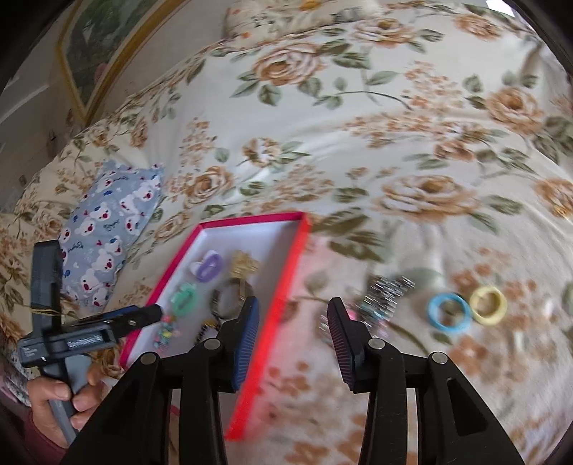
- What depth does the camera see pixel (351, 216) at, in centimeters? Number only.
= 30.3
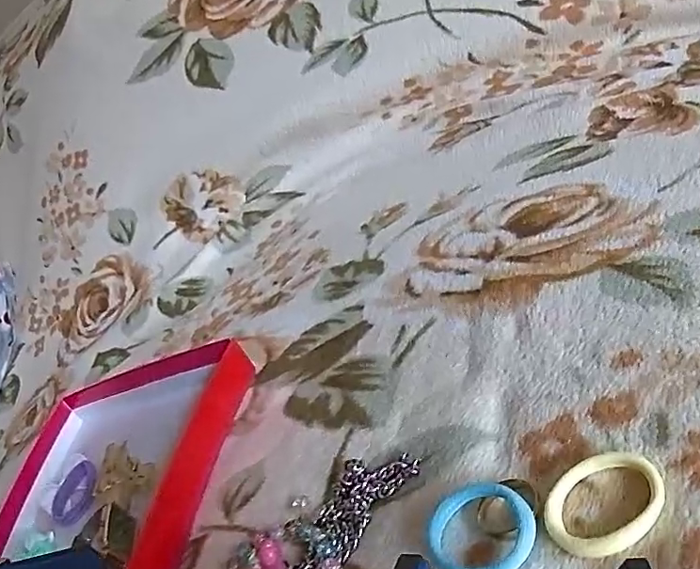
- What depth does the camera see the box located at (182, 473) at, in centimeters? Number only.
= 28.5
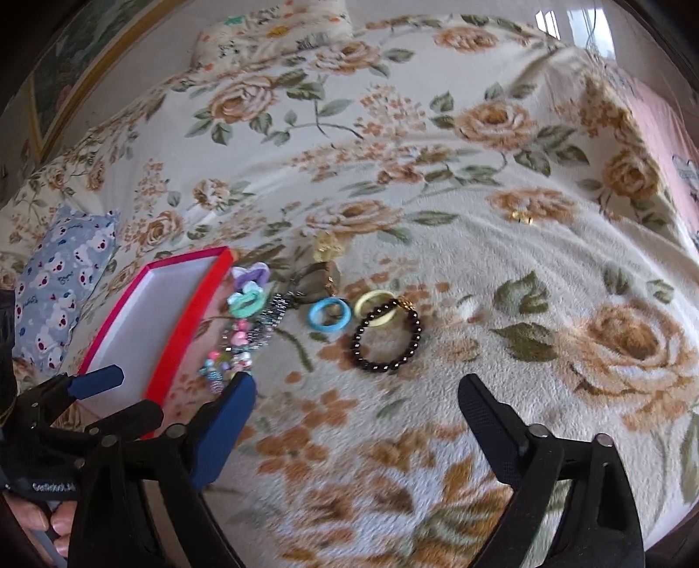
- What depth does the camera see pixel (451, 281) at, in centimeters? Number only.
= 24.0
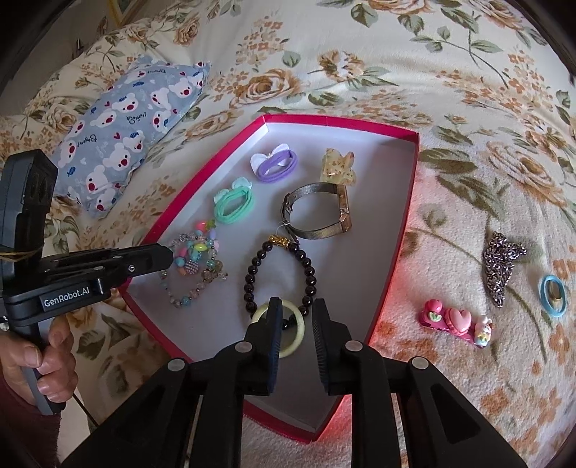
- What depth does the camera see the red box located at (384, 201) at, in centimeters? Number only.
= 17.8
